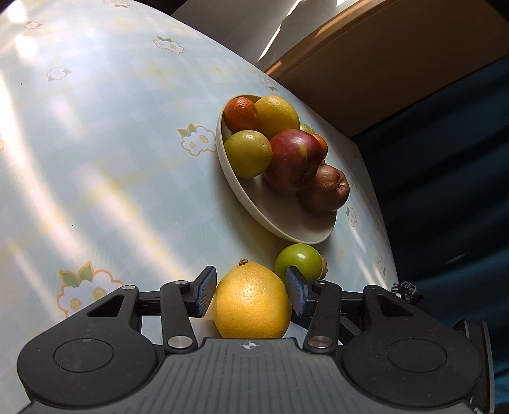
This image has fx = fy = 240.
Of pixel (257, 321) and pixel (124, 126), pixel (257, 321) is higher.
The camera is 159 millimeters above the table.
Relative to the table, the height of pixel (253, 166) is 31 millimeters.
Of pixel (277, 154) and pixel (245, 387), pixel (245, 387) is higher.
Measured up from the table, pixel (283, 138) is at 52 millimeters.
